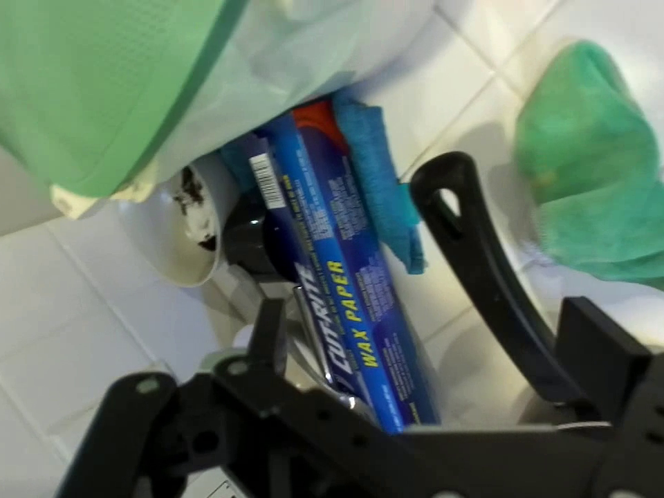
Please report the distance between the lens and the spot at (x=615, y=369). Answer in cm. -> 12.8
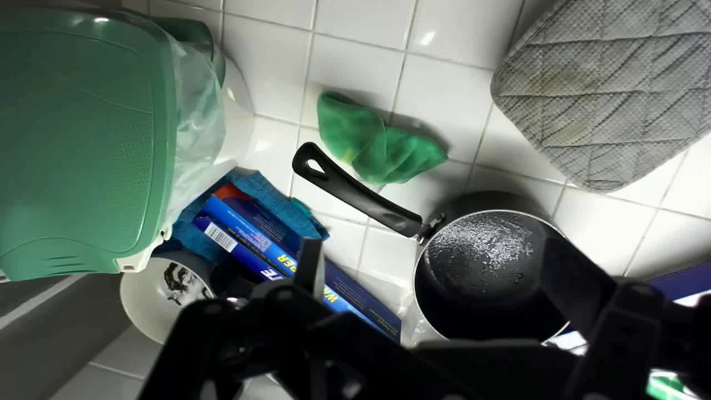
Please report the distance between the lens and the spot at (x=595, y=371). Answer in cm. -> 7.7
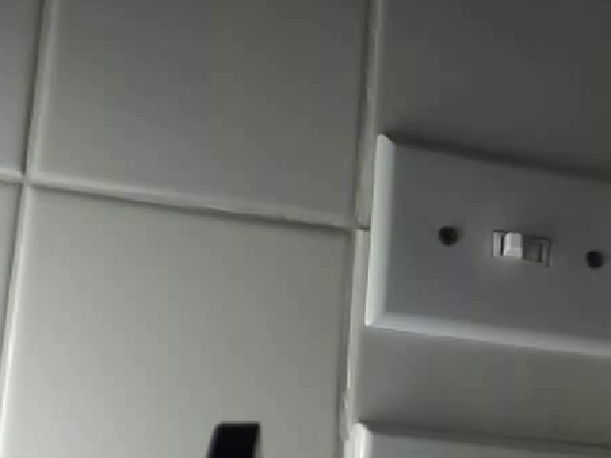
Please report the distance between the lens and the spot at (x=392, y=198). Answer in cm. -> 35.1
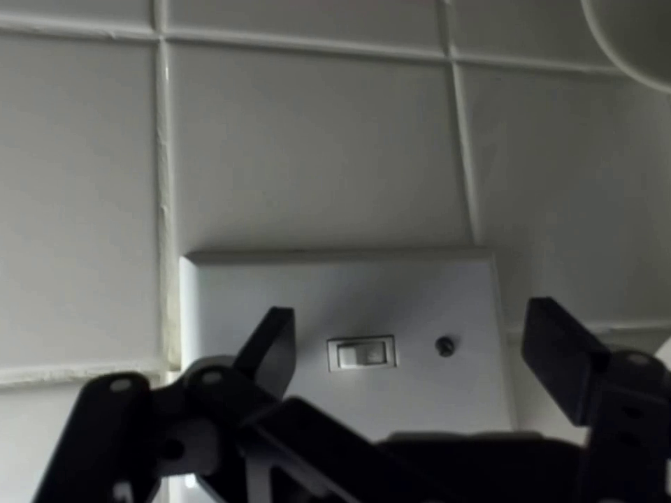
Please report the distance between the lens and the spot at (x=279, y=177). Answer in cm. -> 17.7
